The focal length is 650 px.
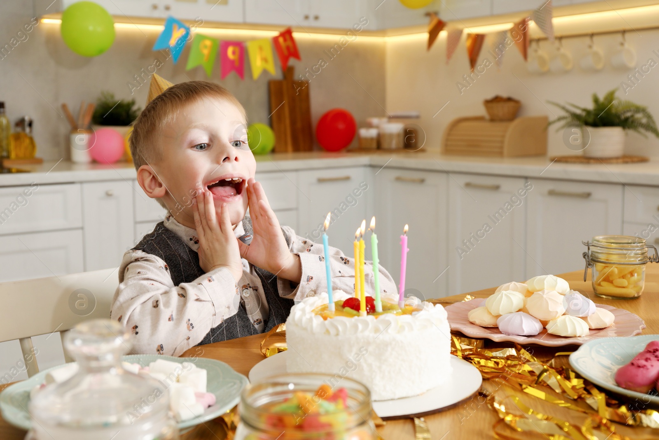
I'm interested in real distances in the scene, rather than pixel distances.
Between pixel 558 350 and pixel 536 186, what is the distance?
174 cm

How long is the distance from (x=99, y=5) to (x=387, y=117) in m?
1.62

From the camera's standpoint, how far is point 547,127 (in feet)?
10.1

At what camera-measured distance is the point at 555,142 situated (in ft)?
10.1

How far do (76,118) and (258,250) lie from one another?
2.21m

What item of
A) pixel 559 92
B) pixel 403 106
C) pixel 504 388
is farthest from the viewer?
pixel 403 106

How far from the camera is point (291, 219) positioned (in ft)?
9.67

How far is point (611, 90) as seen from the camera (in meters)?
2.80

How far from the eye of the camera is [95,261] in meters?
2.52

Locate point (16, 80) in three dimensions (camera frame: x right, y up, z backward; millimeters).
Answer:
(-1363, 608, -2848)

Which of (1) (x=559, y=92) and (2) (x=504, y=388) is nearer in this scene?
(2) (x=504, y=388)

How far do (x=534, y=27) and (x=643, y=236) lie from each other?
1.29 m

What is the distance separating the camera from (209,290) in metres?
0.95

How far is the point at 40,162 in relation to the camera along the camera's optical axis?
2793 millimetres

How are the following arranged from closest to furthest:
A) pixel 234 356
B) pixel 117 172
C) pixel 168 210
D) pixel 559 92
1. pixel 234 356
2. pixel 168 210
3. pixel 117 172
4. pixel 559 92

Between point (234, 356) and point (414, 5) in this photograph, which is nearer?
point (234, 356)

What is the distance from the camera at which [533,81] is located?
313 cm

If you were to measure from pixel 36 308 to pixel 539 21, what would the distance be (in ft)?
7.77

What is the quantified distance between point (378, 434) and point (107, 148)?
2.42 m

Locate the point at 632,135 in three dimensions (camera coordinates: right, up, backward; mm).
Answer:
(1292, 362, -2795)

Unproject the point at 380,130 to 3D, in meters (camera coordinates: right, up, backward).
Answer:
(0.27, 0.47, -3.46)

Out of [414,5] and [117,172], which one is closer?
[117,172]

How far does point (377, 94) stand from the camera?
3904mm
